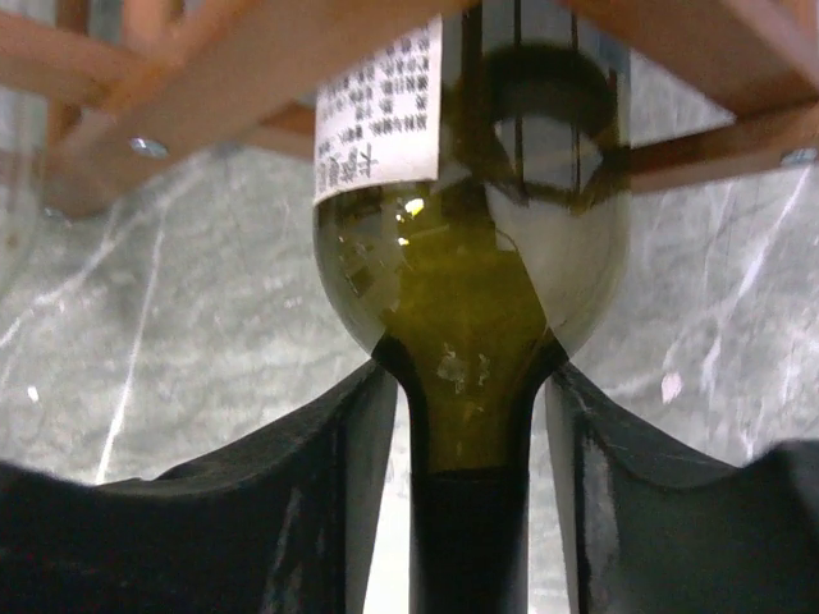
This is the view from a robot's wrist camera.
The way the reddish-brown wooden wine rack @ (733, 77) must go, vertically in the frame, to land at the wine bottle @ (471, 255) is down.
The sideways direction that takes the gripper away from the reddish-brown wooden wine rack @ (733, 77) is left.
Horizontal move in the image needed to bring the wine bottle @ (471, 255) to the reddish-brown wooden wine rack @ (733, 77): right.
